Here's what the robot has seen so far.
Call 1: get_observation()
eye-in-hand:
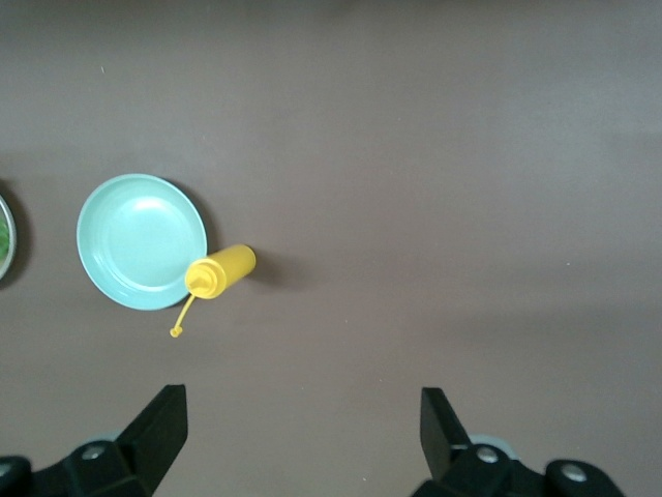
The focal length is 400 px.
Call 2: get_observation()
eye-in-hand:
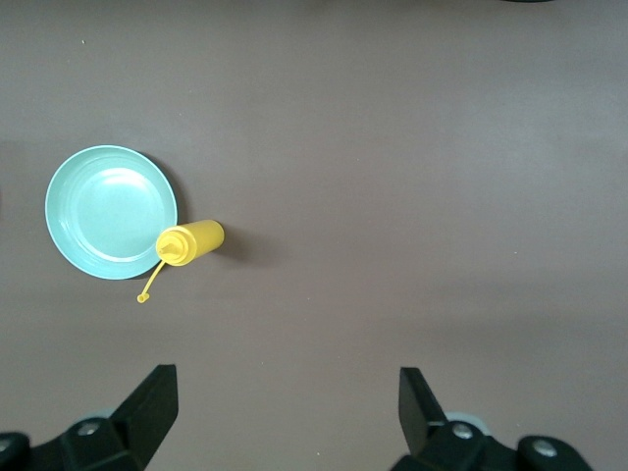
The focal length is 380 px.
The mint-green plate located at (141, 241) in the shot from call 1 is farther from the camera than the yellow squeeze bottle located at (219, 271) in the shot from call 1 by 14.7 centimetres.
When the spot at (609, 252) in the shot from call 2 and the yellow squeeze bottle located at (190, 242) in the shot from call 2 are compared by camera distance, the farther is the spot at (609, 252) in the shot from call 2.
